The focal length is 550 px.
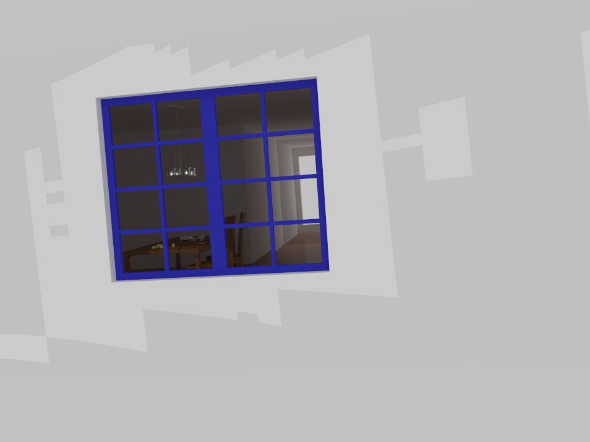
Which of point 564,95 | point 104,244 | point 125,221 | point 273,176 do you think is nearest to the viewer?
point 564,95

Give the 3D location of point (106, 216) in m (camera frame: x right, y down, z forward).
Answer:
(-1.46, -0.03, 4.23)

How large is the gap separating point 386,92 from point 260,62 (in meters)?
0.94

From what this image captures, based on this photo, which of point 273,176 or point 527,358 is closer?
point 527,358

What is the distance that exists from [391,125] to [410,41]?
0.60m

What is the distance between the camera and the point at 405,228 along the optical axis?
13.0ft

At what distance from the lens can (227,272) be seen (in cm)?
422

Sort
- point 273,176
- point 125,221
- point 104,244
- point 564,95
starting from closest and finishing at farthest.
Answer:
point 564,95, point 104,244, point 125,221, point 273,176

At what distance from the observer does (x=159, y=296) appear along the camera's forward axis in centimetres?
422

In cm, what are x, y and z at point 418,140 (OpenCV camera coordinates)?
(87, -57, 389)

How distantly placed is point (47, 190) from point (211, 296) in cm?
154

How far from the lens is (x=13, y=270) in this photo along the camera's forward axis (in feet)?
14.3

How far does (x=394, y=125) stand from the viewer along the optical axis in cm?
391

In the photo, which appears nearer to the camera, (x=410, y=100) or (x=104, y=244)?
(x=410, y=100)

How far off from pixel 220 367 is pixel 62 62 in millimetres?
2639

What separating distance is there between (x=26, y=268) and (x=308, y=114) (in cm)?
538

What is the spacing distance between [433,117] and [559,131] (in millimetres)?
851

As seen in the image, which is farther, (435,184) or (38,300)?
(38,300)

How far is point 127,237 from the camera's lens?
9.70 m

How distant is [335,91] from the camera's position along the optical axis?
12.9 feet

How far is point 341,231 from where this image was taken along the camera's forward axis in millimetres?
4008

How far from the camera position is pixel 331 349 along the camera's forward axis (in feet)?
13.4

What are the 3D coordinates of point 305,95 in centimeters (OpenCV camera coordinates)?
(14, -158, 693)
